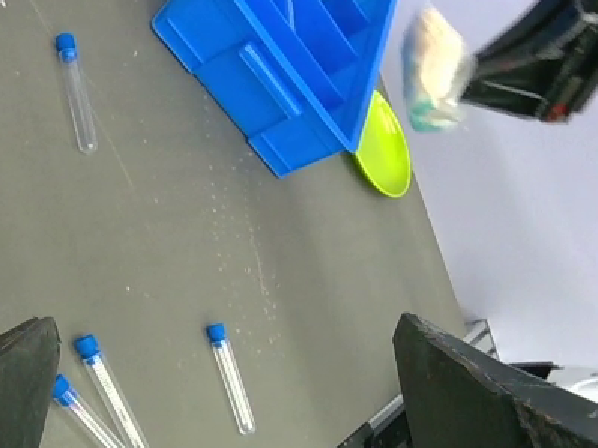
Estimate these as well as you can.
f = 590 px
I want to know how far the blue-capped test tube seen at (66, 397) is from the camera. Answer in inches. 13.5 inches.
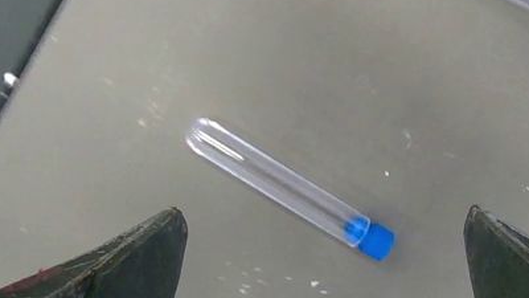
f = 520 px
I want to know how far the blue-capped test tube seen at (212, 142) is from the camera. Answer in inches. 7.6 inches.
